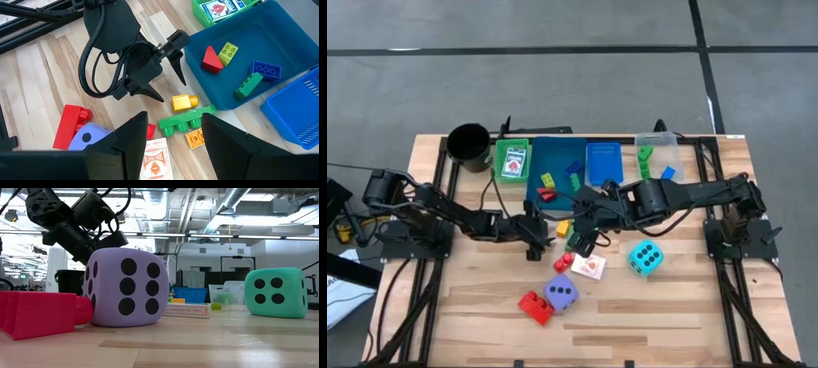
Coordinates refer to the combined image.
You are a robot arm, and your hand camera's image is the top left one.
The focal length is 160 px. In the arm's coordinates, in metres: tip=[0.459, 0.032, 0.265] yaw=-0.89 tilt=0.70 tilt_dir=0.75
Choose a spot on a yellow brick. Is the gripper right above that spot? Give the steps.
Yellow brick: pixel (184, 102)
Where the gripper would land: (171, 138)
Gap right in the picture ~ 0.032 m
Gap up in the picture ~ 0.076 m
Picture right, in the arm's axes = (cos(yaw), sin(yaw)) = (cos(-0.89), sin(-0.89)) = (0.629, -0.777)
Picture up, in the arm's axes = (-sin(yaw), cos(yaw)) = (0.777, 0.629)
Move = gap right * picture right + gap up * picture up = 0.032 * (0.629, -0.777) + 0.076 * (0.777, 0.629) = (0.079, 0.023) m
Goal = tip + move = (0.459, 0.032) + (0.079, 0.023) = (0.538, 0.055) m
Distance to move = sqrt(0.079**2 + 0.023**2) = 0.082 m
Lined up (within 0.02 m)? 0.082 >= 0.02, so no
